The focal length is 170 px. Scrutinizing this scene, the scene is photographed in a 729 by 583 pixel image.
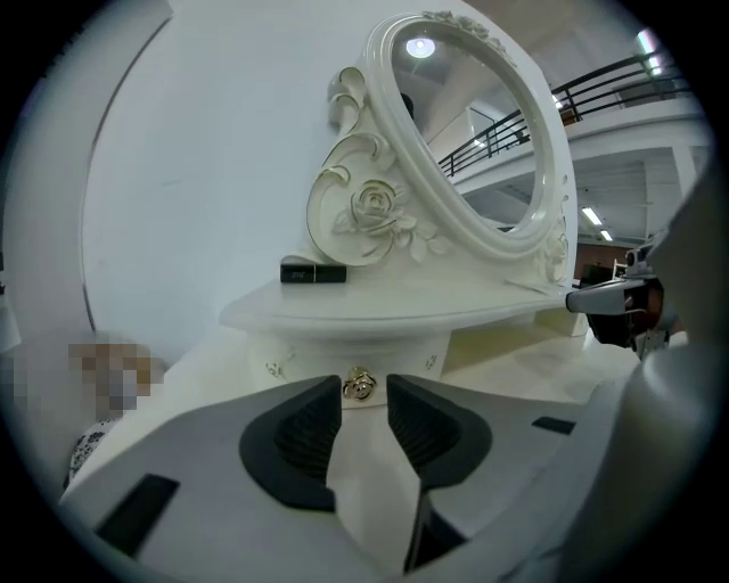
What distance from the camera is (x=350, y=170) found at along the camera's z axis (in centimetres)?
19.2

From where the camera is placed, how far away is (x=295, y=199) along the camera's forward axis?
194 millimetres

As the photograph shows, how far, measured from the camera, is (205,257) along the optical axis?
196 mm

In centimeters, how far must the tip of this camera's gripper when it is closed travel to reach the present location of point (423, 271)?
17.2

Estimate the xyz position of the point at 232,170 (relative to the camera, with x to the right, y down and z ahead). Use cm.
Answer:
(-17.8, -16.3, 17.4)

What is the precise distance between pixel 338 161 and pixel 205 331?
12.18 inches

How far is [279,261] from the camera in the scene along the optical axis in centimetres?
20.5

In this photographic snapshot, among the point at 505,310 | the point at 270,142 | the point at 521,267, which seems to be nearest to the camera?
the point at 505,310

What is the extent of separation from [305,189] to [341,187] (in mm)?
45

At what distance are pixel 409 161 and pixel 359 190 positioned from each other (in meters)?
0.08

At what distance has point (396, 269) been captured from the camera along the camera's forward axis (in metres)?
0.23

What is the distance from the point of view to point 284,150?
0.586ft

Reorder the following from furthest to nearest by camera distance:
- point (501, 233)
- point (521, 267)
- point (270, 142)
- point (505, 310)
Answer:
point (521, 267) → point (501, 233) → point (270, 142) → point (505, 310)

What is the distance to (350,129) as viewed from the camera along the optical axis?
0.18 metres

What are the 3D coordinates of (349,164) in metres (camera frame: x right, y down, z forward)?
(-0.017, -0.158, 0.190)

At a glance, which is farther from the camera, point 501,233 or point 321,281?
point 501,233

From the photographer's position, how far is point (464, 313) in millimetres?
118

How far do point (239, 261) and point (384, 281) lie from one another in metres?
0.20

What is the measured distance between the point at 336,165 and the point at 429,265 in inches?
7.35

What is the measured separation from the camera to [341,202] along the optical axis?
0.19 metres

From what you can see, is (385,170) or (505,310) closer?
(505,310)

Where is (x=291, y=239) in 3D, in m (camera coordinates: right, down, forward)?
(-0.090, -0.062, 0.204)

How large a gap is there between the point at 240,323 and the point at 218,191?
210 mm

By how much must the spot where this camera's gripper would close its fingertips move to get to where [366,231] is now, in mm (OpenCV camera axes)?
(-3, -125, 97)

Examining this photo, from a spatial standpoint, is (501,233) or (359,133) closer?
(359,133)

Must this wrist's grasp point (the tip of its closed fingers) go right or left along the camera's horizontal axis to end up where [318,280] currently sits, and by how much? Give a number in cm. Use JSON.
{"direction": "left", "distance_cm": 5.7}
